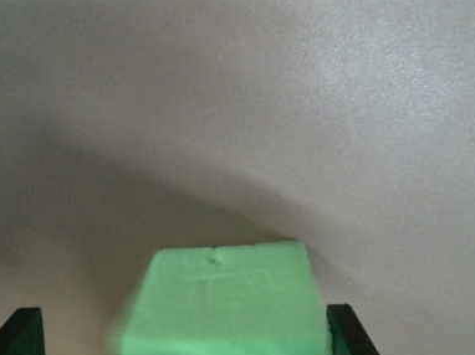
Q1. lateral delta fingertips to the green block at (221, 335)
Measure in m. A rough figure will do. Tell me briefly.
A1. Estimate: 0.01 metres to the right.

